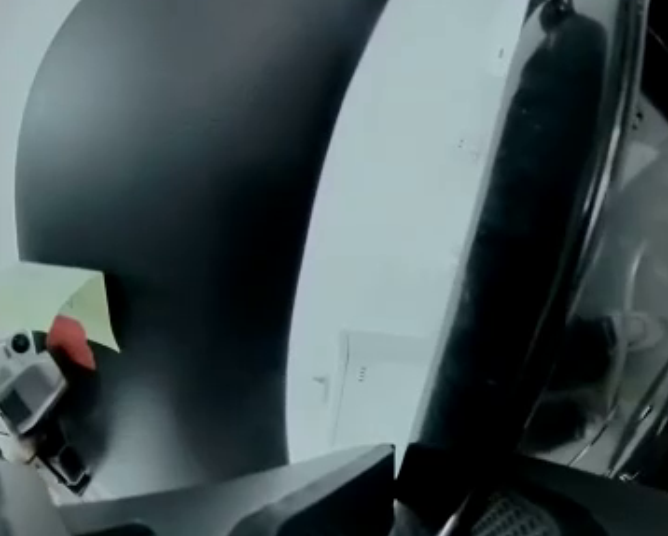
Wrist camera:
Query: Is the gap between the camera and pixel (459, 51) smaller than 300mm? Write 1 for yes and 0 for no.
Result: 0
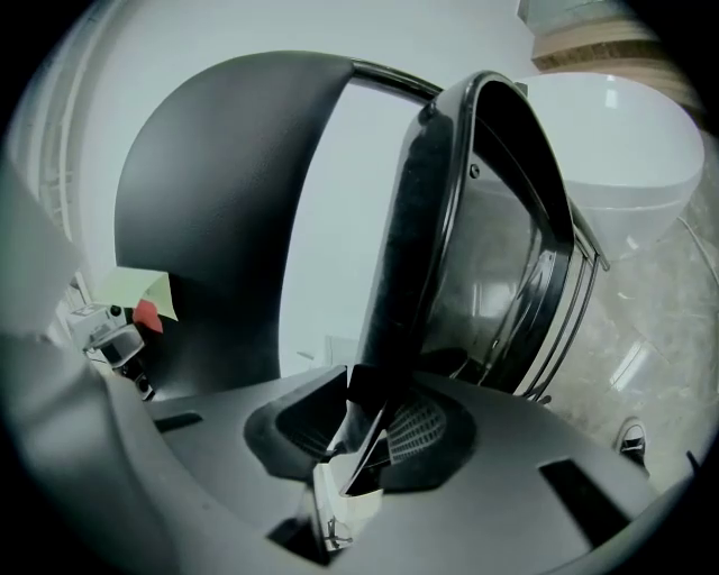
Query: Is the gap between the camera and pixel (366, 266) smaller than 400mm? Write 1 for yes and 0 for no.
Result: 0
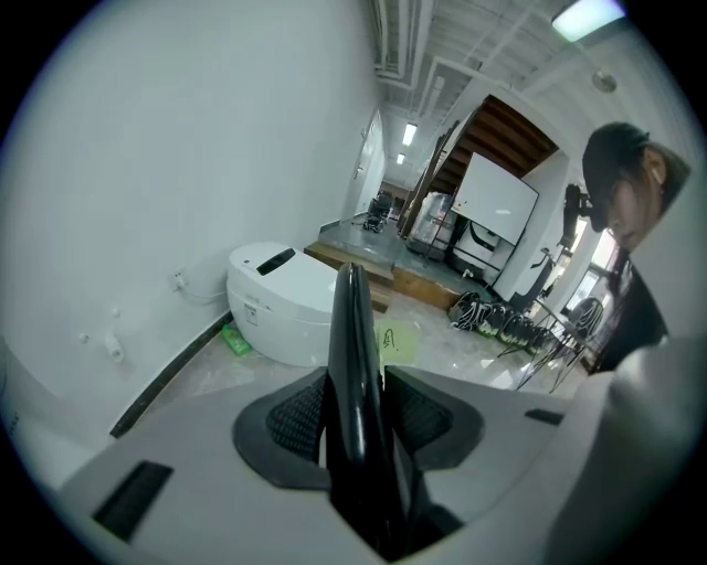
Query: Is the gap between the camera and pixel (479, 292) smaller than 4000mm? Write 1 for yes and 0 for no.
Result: 1
